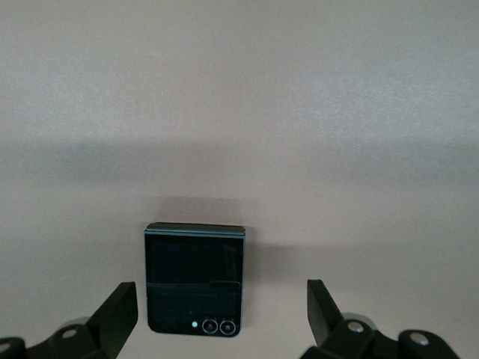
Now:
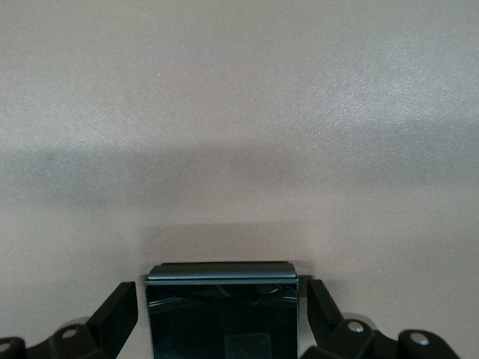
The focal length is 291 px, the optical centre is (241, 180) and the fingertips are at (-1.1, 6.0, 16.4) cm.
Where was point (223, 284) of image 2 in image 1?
[195, 236]
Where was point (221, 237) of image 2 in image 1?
[198, 206]
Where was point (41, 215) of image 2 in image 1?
[73, 183]
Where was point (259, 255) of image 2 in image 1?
[222, 220]
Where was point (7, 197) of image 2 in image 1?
[50, 169]
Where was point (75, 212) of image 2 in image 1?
[96, 183]
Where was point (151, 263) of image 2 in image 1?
[148, 221]
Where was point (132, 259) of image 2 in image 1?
[134, 218]
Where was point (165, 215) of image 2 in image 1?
[160, 189]
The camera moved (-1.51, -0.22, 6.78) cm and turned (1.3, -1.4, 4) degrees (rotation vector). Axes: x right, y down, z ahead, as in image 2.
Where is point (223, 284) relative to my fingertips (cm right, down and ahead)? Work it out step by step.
Same point in image 1: (195, 236)
Lens distortion: small
Corrected for the turn = (195, 236) rotated by (-1.3, 1.4, -4) degrees = (206, 246)
Disparity in y = 246 - 284 = -38 px
Pixels from centre = 246 - 180 = 66 px
Depth = (focal length * move down - pixels from centre * move ahead) / disparity = (291 * (-0.22) - 66 * 6.78) / (-38) = (-64.02 - 447.48) / (-38) = -511.5 / (-38) = 13.5 cm
Right of the camera = (x - centre x) * depth / focal length = (223 - 241) * 13.5 / 291 = -0.8 cm
Down from the camera = (y - centre y) * depth / focal length = (284 - 180) * 13.5 / 291 = 4.8 cm
Offset = (right, down, depth) - fingertips = (-0.8, 4.8, 13.5) - (-1.1, 6.0, 16.4) = (0.3, -1.2, -2.9) cm
Between the fingers? maybe
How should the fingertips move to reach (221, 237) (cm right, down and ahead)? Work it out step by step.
Same point in image 1: (198, 206)
Lens distortion: small
Corrected for the turn = (198, 206) rotated by (-1.3, 1.4, -4) degrees = (207, 215)
Disparity in y = 215 - 237 = -22 px
Pixels from centre = 215 - 180 = 35 px
Depth = (focal length * move down - pixels from centre * move ahead) / disparity = (291 * (-0.22) - 35 * 6.78) / (-22) = (-64.02 - 237.3) / (-22) = -301.32 / (-22) = 13.7 cm
Right of the camera = (x - centre x) * depth / focal length = (221 - 241) * 13.7 / 291 = -0.9 cm
Down from the camera = (y - centre y) * depth / focal length = (237 - 180) * 13.7 / 291 = 2.7 cm
Offset = (right, down, depth) - fingertips = (-0.9, 2.7, 13.7) - (-1.1, 6.0, 16.4) = (0.2, -3.3, -2.7) cm
Between the fingers? no
